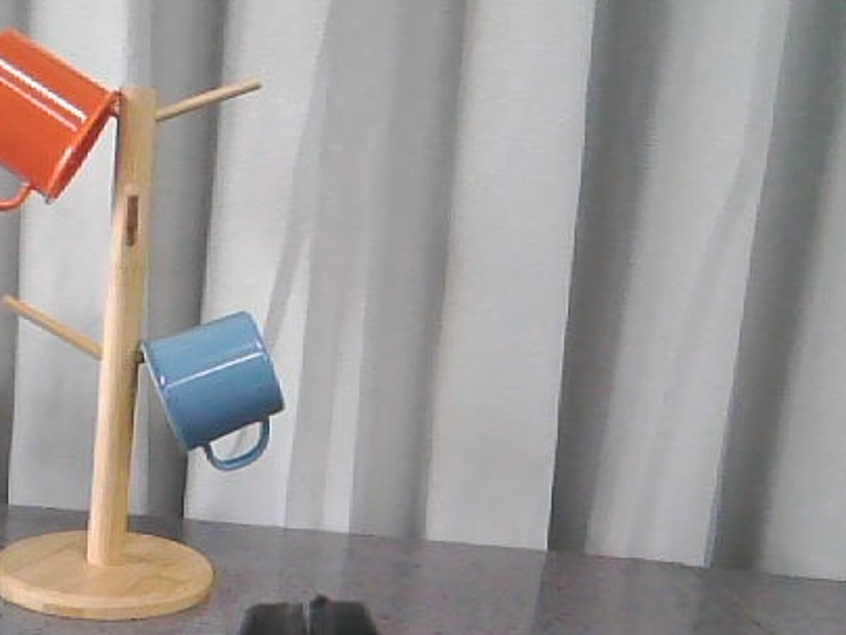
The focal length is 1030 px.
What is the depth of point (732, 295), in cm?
74.1
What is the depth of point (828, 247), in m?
0.753
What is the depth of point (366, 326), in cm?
76.2
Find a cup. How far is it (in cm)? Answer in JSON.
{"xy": [214, 374], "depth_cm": 59.8}
